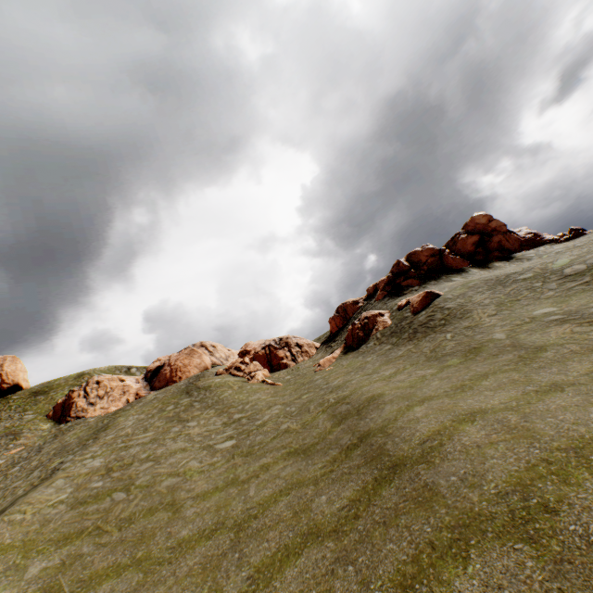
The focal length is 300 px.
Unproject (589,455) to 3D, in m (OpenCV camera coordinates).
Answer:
(5.89, 3.19, 5.95)

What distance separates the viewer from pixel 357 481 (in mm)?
9188

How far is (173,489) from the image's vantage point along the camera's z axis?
1474 cm

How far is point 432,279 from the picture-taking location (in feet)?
113

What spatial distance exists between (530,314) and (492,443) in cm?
1331

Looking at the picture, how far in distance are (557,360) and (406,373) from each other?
722cm

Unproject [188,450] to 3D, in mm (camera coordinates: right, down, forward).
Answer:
(-7042, 10065, 19344)

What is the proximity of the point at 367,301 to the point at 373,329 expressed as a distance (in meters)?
12.8

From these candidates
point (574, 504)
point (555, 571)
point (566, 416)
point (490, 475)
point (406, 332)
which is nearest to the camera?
point (555, 571)

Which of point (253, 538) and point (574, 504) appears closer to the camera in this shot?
point (574, 504)

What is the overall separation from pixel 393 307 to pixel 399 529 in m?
27.8

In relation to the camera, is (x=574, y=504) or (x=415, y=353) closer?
(x=574, y=504)

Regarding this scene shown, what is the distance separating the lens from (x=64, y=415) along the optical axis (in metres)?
42.7

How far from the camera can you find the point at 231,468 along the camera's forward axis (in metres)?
15.3

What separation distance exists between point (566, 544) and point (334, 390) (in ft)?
53.1

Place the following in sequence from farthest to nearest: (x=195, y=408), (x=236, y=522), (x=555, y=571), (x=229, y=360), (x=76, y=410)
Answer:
(x=229, y=360), (x=76, y=410), (x=195, y=408), (x=236, y=522), (x=555, y=571)

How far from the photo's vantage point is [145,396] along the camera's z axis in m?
42.2

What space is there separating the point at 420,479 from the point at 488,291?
20467 mm

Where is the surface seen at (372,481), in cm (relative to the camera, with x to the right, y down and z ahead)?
(222, 544, 873)

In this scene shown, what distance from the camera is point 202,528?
1089cm

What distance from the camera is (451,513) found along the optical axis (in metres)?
6.13

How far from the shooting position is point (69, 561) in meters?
11.3
